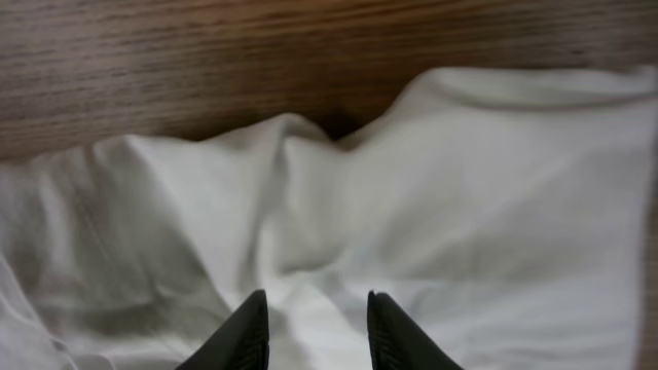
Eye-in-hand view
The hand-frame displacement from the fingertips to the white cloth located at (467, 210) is 5.3 cm right, 1.1 cm up and 3.8 cm forward.
